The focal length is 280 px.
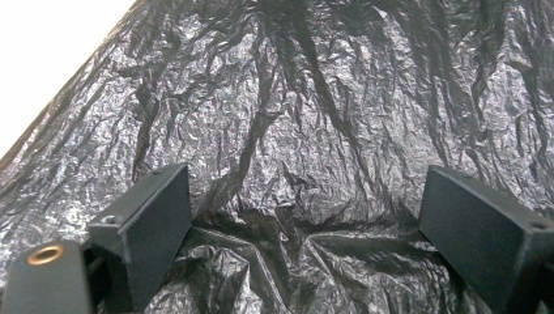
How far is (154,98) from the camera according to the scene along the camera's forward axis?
0.160 metres

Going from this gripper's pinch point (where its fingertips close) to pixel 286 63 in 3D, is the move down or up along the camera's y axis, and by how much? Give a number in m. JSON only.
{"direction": "up", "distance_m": 0.064}

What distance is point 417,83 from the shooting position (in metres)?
0.159

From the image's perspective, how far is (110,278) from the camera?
64mm

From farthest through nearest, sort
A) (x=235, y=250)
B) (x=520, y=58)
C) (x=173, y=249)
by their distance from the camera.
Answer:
(x=520, y=58)
(x=235, y=250)
(x=173, y=249)

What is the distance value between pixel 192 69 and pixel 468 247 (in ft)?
0.521

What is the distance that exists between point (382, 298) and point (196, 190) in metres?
0.084

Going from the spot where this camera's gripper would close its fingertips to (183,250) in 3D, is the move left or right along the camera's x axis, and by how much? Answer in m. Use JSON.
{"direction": "left", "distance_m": 0.041}

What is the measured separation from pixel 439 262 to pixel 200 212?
89 mm

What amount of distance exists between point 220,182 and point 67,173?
0.253 feet

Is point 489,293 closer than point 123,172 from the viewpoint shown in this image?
Yes

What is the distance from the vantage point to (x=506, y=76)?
15.6 centimetres

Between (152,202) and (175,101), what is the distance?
0.100 metres

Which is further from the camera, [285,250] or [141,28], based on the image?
[141,28]

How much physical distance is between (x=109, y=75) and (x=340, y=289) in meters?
0.170

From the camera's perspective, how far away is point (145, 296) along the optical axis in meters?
0.072

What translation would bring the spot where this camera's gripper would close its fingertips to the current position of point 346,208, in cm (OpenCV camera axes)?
(2.3, 1.5, 1.8)

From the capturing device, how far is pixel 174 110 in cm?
15.6

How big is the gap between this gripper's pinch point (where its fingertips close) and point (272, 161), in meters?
0.030

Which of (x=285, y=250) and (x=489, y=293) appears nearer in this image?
(x=489, y=293)

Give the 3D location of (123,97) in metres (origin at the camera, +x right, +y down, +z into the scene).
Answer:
(-0.087, -0.034, 0.160)

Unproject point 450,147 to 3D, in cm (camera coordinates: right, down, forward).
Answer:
(8.7, -0.5, 14.0)

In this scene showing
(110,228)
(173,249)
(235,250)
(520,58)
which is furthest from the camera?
(520,58)

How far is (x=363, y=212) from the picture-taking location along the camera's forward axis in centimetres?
12.9

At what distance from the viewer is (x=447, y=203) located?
8.7cm

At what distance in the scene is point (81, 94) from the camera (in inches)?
6.27

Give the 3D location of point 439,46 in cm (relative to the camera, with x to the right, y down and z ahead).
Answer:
(9.9, -6.8, 17.1)
